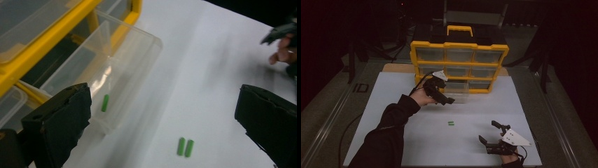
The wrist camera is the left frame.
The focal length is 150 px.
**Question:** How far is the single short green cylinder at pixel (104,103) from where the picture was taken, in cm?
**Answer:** It's roughly 24.3 cm from the lens.

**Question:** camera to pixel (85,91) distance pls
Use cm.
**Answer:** Estimated at 8.3 cm.

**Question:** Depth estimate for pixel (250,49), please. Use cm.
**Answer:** Somewhere near 34.5 cm.

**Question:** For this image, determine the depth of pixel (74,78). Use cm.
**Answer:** I'd estimate 19.0 cm.

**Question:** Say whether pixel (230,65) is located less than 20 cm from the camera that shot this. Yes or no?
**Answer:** no

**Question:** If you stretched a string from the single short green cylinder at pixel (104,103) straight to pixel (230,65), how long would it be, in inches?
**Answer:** approx 10.3 in

